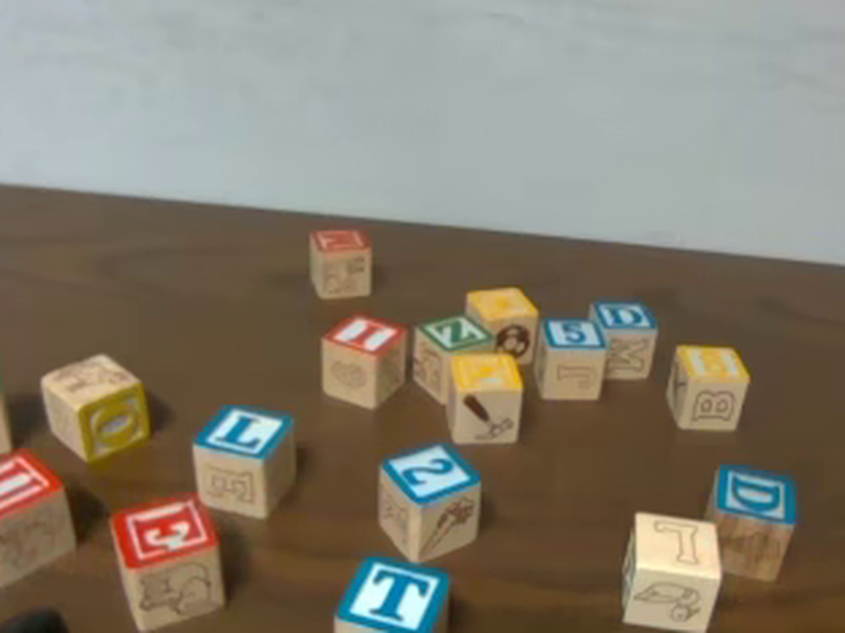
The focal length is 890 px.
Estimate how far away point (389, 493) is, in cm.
33.6
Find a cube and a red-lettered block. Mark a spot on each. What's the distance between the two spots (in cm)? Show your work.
Cube: pixel (389, 628), depth ~ 27.2 cm
Red-lettered block: pixel (164, 533), depth ~ 29.7 cm
Difference across the image ~ 8.4 cm
Depth difference = 29.7 - 27.2 = 2.5 cm
Distance = sqrt(difference across the image**2 + depth difference**2) = sqrt(8.4**2 + 2.5**2) = 8.8 cm
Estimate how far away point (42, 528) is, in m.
0.311
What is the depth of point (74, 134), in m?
0.591
